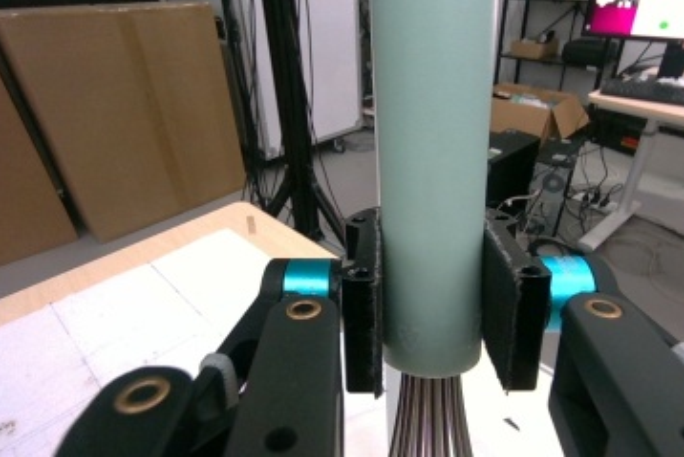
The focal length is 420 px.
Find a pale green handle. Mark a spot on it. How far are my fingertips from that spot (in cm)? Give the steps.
Where the fingertips would meet: at (416, 251), depth: about 11.2 cm
Pale green handle: at (432, 171), depth: about 8.7 cm
Ahead = object depth - fingertip depth = 8.7 - 11.2 = -2.5 cm
Right of the fingertips: about 0.1 cm
Down from the fingertips: about -1.8 cm
Straight-line distance = sqrt(ahead^2 + right^2 + down^2) = sqrt((-2.5)^2 + 0.1^2 + (-1.8)^2) = 3.1 cm
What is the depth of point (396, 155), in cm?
8.9
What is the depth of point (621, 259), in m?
1.708
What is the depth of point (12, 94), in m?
1.542
